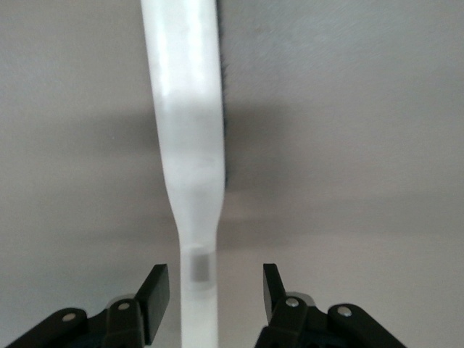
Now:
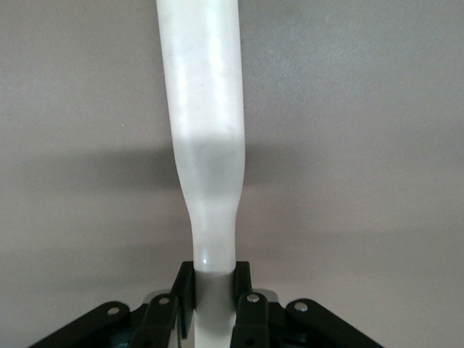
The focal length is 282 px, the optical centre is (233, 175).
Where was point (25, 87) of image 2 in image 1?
[24, 106]
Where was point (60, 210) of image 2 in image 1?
[67, 211]
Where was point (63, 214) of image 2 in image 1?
[70, 214]
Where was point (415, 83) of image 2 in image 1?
[378, 91]
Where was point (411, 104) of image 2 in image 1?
[375, 111]
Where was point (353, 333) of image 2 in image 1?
on the gripper
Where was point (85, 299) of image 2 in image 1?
[96, 284]
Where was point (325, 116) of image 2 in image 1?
[295, 124]
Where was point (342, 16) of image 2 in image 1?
[308, 31]
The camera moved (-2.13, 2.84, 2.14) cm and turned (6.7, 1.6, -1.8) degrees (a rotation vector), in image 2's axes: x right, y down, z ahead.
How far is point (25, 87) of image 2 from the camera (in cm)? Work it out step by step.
Same point in image 1: (24, 106)
Lens distortion: small
Without the rotation = (24, 106) rotated by (-6.7, -1.6, 1.8) degrees = (18, 132)
Shift in y = 132 - 87 = 45 px
Pixels from centre = 132 - 175 = -43 px
Depth = (focal length · move down - pixels from centre · move ahead) / shift = (282 · 2.84 - (-43) · 2.14) / 45 = (800.88 - (-92.02)) / 45 = 892.9 / 45 = 19.8 cm
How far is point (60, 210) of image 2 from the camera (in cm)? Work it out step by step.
Same point in image 1: (67, 211)
Lens distortion: small
Without the rotation = (67, 211) rotated by (-6.7, -1.6, 1.8) degrees = (51, 240)
Shift in y = 240 - 210 = 30 px
Pixels from centre = 240 - 175 = 65 px
Depth = (focal length · move down - pixels from centre · move ahead) / shift = (282 · 2.84 - 65 · 2.14) / 30 = (800.88 - 139.1) / 30 = 661.78 / 30 = 22.1 cm
